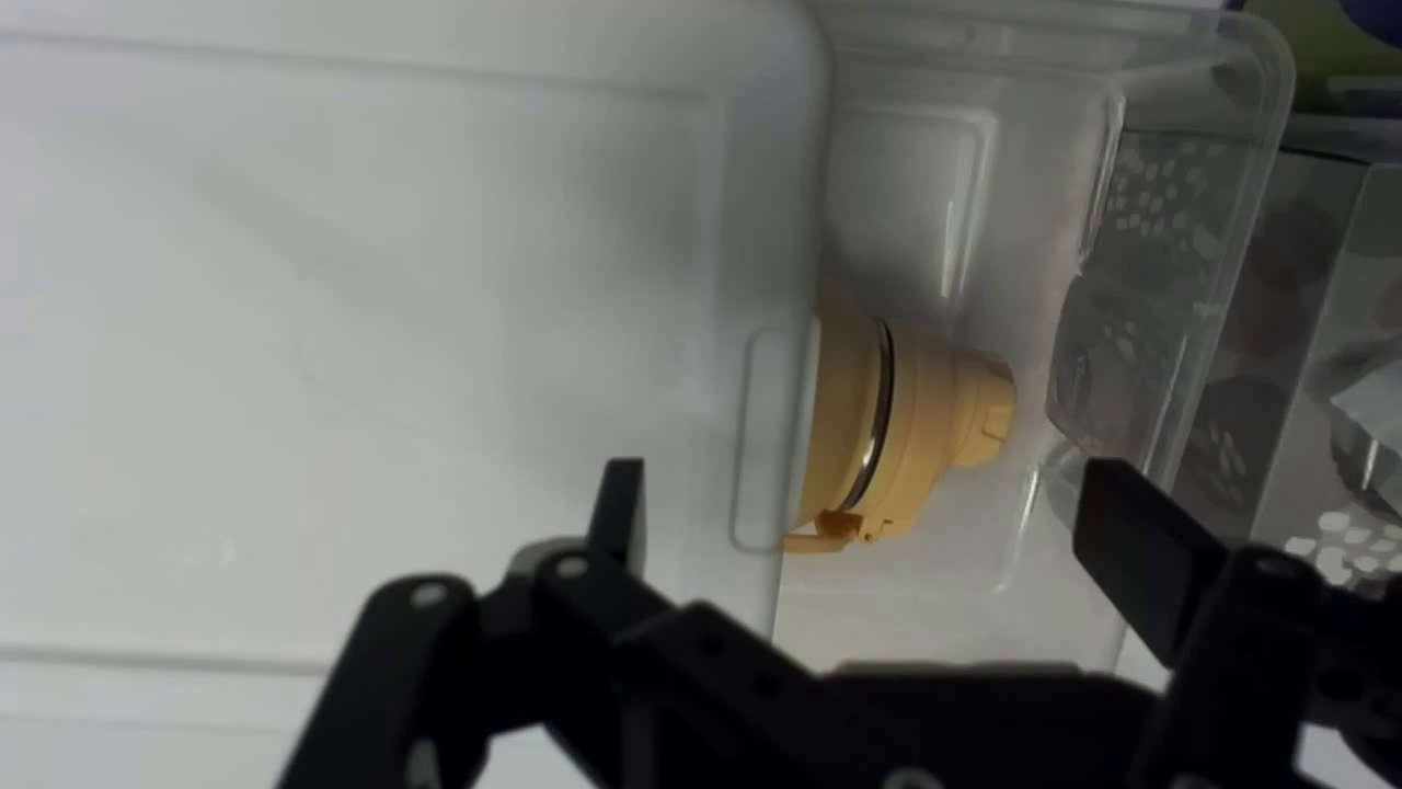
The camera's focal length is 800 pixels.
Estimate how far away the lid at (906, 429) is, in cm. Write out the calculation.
Physical size ≈ 7.0 cm
Endpoints: (891, 537), (921, 332)
Size in pixels = √((921 − 891)² + (537 − 332)²) = 207 px
Distance from the camera = focal length × physical size ÷ size in pixels = 800 × 7.0 ÷ 207 = 27.1 cm
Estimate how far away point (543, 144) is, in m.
0.167
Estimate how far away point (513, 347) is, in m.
0.182
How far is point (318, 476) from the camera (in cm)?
19.3
